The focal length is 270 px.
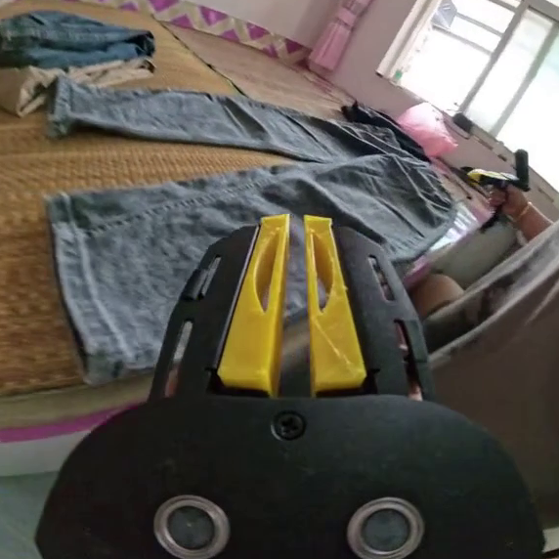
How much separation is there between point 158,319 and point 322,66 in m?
2.497

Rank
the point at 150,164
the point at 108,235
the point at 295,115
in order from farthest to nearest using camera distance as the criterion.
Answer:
the point at 295,115 → the point at 150,164 → the point at 108,235

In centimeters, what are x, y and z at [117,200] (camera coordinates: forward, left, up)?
(22.4, 15.2, 6.5)

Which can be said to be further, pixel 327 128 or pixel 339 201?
pixel 327 128

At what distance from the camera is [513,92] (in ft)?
3.652

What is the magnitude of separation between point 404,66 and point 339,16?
2.306 ft

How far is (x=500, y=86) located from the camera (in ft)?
3.788

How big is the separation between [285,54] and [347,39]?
56.4 centimetres

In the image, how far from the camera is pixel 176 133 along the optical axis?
13.43 inches

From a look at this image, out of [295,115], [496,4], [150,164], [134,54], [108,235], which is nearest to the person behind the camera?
[108,235]

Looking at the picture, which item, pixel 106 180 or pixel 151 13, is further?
pixel 151 13

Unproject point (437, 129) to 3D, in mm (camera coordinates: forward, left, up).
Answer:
(1144, -839, 752)

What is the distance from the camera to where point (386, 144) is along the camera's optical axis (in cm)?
77.7

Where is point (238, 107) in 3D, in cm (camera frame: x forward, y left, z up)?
(49.2, 9.1, 34.9)

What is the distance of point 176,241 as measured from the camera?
0.230 metres

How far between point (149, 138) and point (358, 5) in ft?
7.808

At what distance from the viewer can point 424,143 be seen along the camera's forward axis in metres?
1.160

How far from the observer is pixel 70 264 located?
0.558ft

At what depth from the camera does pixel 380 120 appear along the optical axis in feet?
2.995

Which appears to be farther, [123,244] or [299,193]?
[299,193]

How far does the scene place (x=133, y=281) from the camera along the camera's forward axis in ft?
0.621

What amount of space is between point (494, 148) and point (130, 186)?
2002mm

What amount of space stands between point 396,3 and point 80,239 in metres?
2.556
